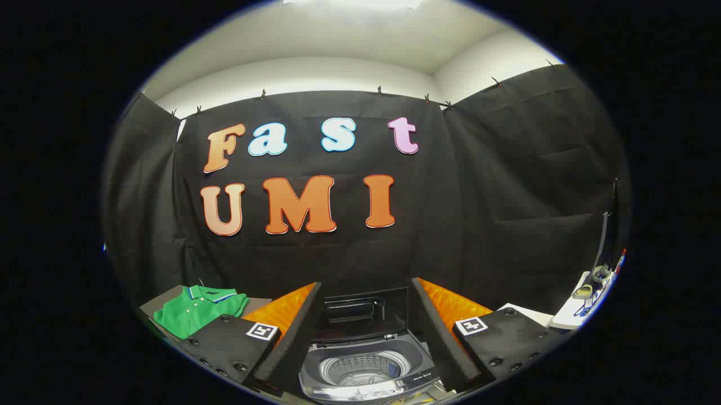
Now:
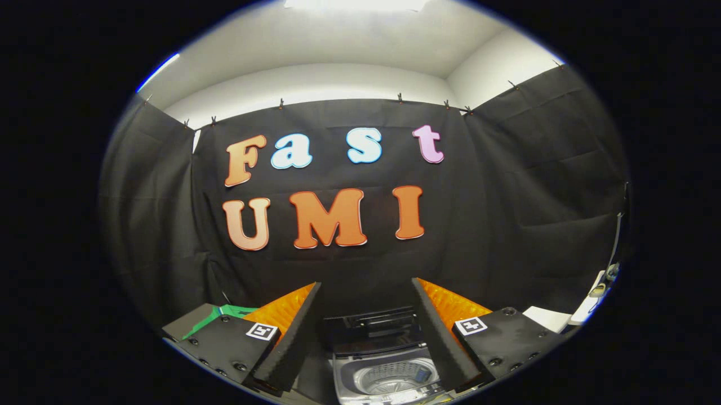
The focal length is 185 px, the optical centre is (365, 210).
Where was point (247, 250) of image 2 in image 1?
[222, 235]
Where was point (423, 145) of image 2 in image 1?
[398, 136]
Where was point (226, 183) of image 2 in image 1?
[205, 170]
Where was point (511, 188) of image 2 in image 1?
[486, 181]
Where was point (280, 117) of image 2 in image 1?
[261, 107]
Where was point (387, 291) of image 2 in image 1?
[357, 280]
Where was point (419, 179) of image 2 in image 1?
[392, 169]
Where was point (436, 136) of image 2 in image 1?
[412, 128]
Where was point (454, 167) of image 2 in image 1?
[428, 159]
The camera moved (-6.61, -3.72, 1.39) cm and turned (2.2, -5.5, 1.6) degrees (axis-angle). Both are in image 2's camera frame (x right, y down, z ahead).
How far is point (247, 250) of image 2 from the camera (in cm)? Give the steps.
Same point in image 1: (222, 235)
Lens distortion: too large to triangulate
Depth ≈ 90.1 cm
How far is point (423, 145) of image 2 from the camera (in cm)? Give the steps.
Same point in image 1: (398, 136)
Lens distortion: too large to triangulate
Depth ≈ 104.3 cm
